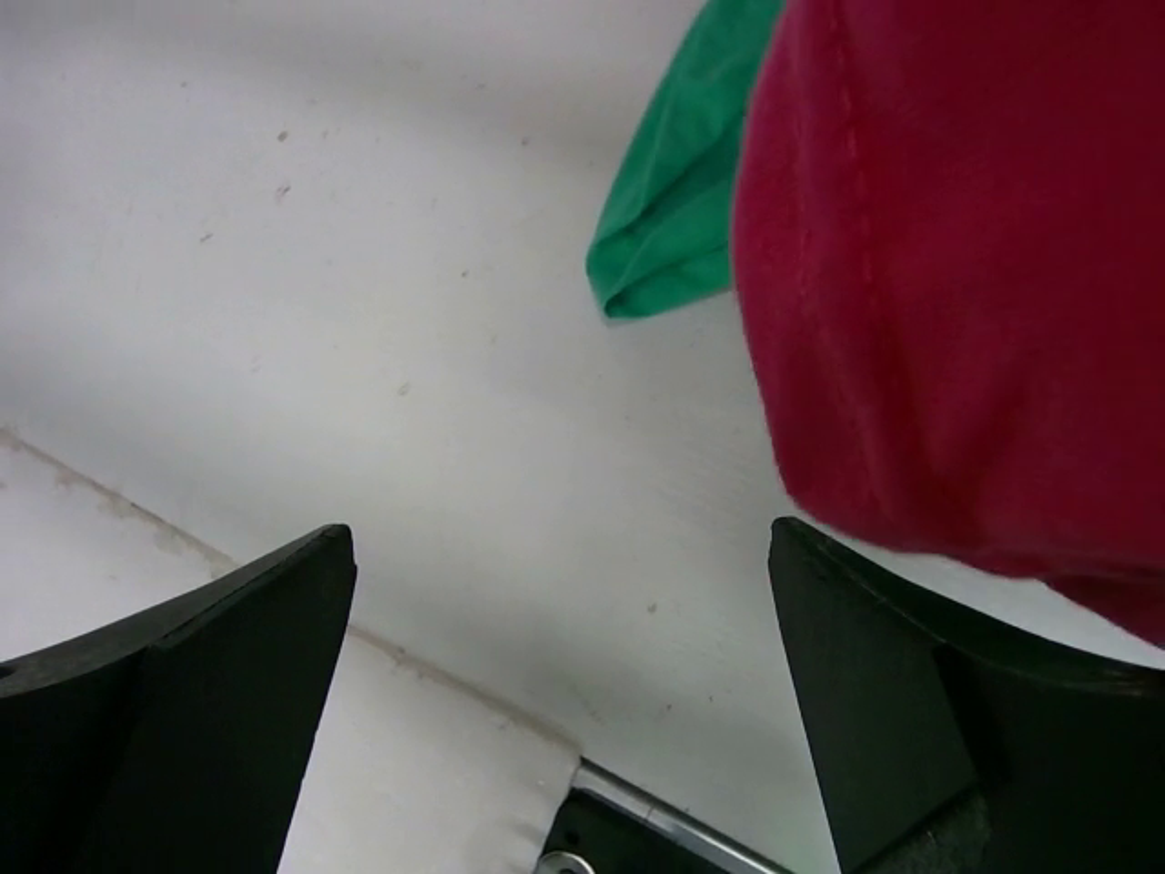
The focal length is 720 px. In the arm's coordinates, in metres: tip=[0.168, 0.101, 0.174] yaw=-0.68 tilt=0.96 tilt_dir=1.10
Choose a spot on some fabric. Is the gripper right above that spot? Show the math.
Fabric: pixel (658, 255)
Spot straight below the gripper: (682, 506)
Error right in the picture ≈ -0.004 m
Error up in the picture ≈ 0.099 m
Picture right, in the arm's axes = (cos(yaw), sin(yaw)) = (cos(-0.68), sin(-0.68)) = (0.778, -0.629)
Picture up, in the arm's axes = (-sin(yaw), cos(yaw)) = (0.629, 0.778)
Move = error right × picture right + error up × picture up = -0.004 × (0.778, -0.629) + 0.099 × (0.629, 0.778) = (0.059, 0.080) m
Goal = tip + move = (0.168, 0.101) + (0.059, 0.080) = (0.227, 0.181) m
Distance to move = √(0.059² + 0.080²) = 0.099 m
Lined up (within 0.02 m)? 0.099 ≥ 0.02, so no
